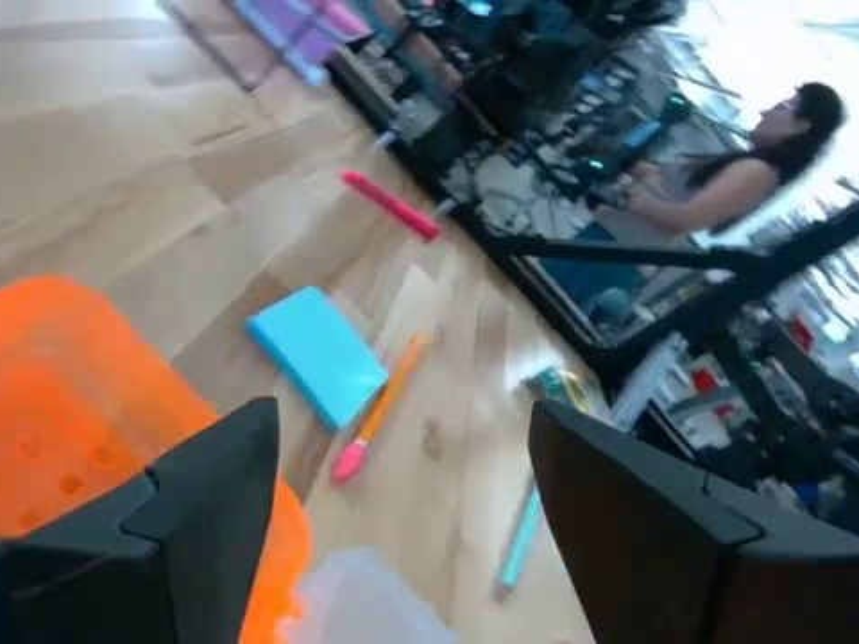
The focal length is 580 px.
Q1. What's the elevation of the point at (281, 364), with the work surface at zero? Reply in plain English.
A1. It's 0.000 m up.

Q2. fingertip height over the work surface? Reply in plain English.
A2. The drop is 0.136 m.

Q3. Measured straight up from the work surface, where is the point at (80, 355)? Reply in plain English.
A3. Its height is 0.016 m.

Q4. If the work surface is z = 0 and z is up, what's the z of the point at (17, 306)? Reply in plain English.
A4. Its height is 0.025 m.

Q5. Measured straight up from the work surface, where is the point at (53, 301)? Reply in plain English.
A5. Its height is 0.029 m.

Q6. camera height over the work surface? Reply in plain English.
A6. The camera is at 0.192 m.

